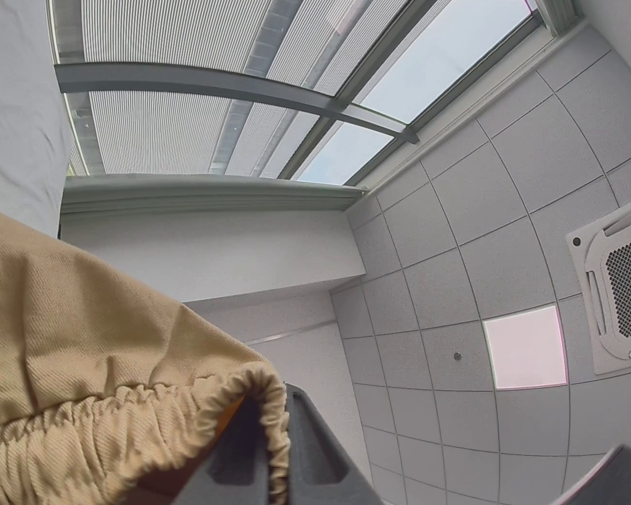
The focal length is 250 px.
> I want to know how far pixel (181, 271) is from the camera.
1.78 m.
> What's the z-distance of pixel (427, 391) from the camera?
2.27 m.
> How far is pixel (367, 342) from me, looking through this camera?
2.91 m.
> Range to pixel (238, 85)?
1.17 m.
